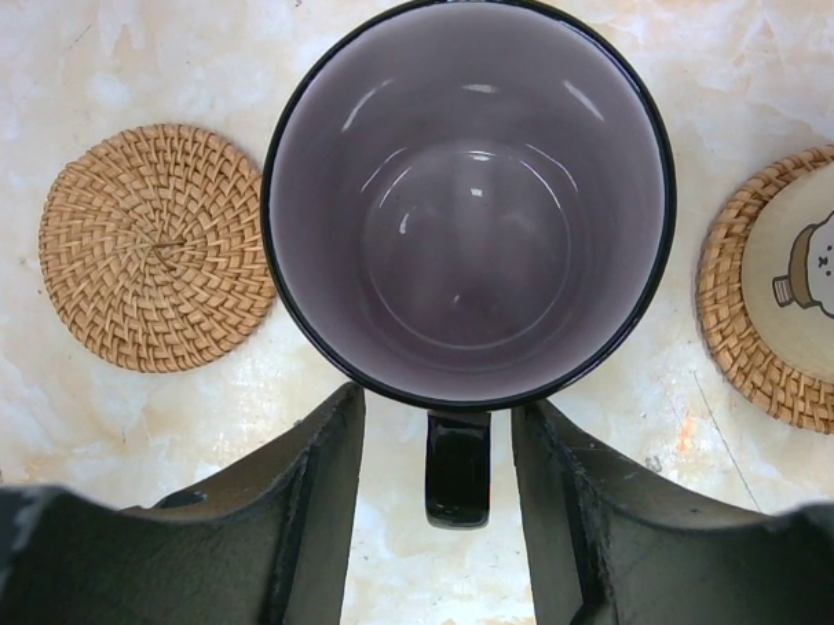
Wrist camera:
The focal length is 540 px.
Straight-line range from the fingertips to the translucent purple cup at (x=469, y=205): 6 cm.
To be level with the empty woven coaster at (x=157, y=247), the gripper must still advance 8 cm.
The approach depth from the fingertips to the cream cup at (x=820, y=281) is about 3 cm.
